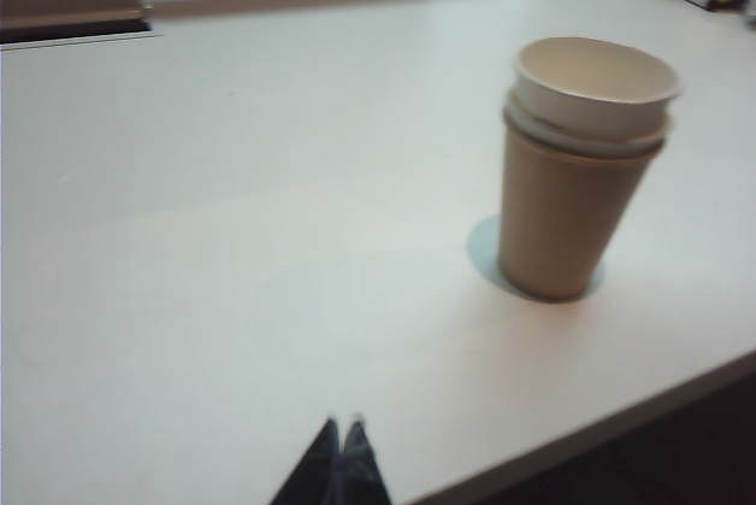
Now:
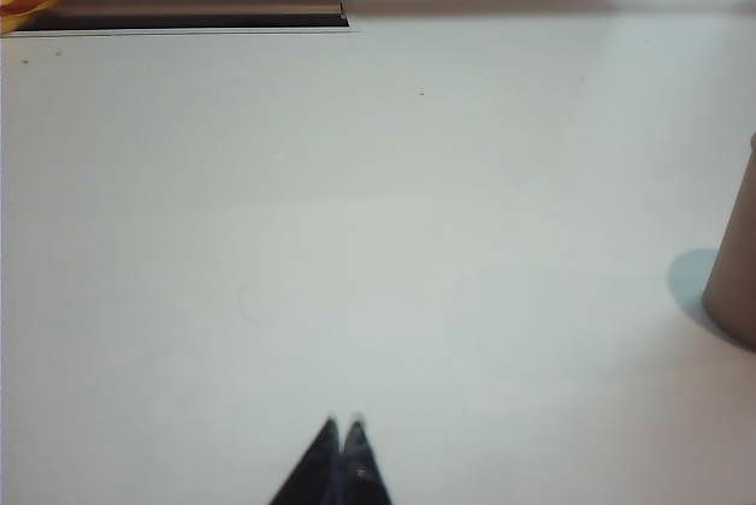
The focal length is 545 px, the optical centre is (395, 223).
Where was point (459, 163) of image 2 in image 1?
[271, 163]
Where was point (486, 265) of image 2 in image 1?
[298, 263]
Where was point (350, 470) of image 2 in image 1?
on the gripper
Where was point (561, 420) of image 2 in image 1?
[370, 401]
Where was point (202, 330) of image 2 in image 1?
out of view
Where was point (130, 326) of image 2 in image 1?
out of view
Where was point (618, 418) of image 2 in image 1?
[422, 387]
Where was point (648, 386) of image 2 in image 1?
[450, 350]
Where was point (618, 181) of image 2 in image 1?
[425, 160]
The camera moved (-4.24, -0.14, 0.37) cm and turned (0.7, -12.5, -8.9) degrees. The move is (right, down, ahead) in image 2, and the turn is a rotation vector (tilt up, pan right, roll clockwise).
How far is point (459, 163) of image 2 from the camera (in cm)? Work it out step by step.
Match in image 1: (271, 163)
Lens distortion: small
Corrected for the turn = (271, 163) rotated by (-0.7, 12.5, 8.9) degrees = (402, 162)
Parallax in x = 402 - 459 = -57 px
Pixels from centre = 402 - 395 = 7 px
Depth = (focal length * move right - pixels from centre * move ahead) / parallax = (545 * (-4.24) - 7 * 0.37) / (-57) = (-2310.8 - 2.59) / (-57) = -2313.39 / (-57) = 40.6 cm
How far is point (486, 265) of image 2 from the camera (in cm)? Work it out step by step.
Match in image 1: (298, 263)
Lens distortion: small
Corrected for the turn = (298, 263) rotated by (-0.7, 12.5, 8.9) degrees = (412, 263)
Parallax in x = 412 - 486 = -74 px
Pixels from centre = 412 - 395 = 17 px
Depth = (focal length * move right - pixels from centre * move ahead) / parallax = (545 * (-4.24) - 17 * 0.37) / (-74) = (-2310.8 - 6.29) / (-74) = -2317.09 / (-74) = 31.3 cm
